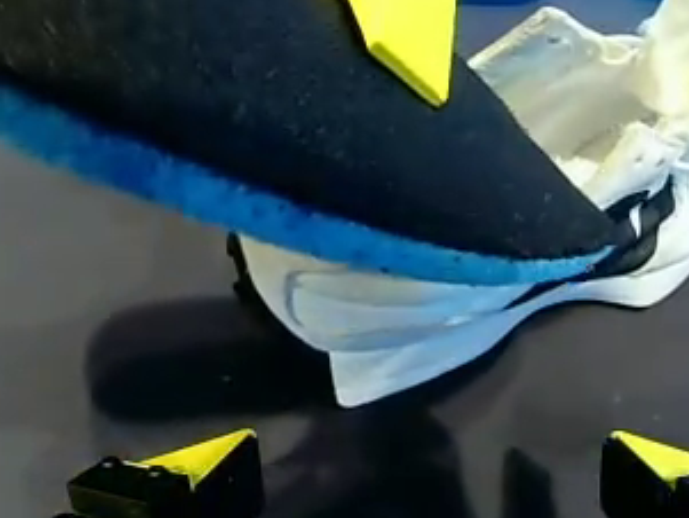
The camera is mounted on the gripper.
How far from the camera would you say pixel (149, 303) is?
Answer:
9.2 inches
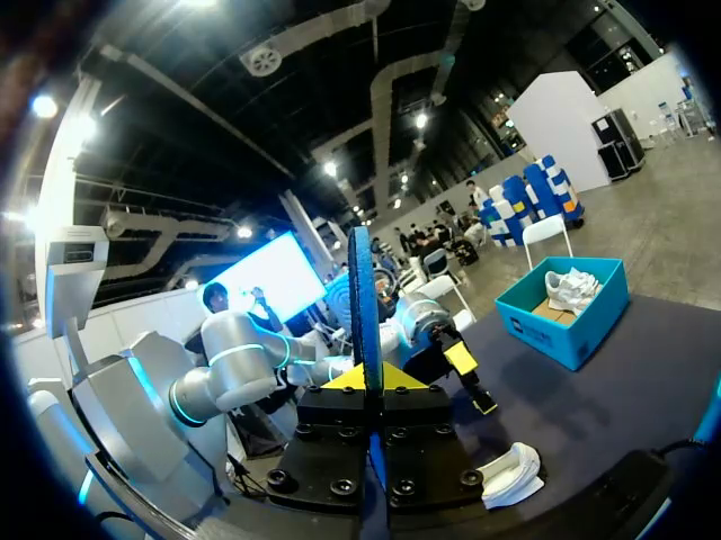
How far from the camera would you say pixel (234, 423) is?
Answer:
84.2 inches
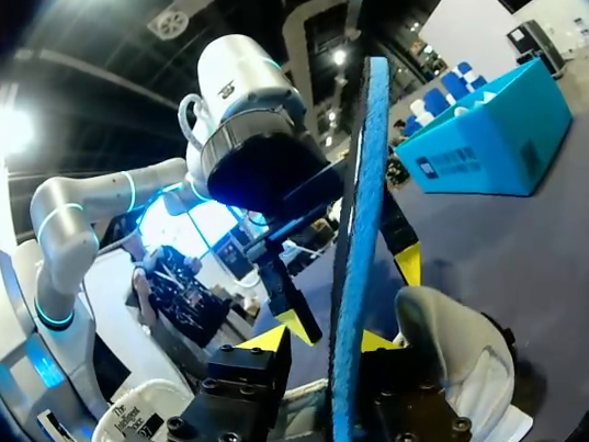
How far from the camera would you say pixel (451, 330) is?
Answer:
2.6 inches
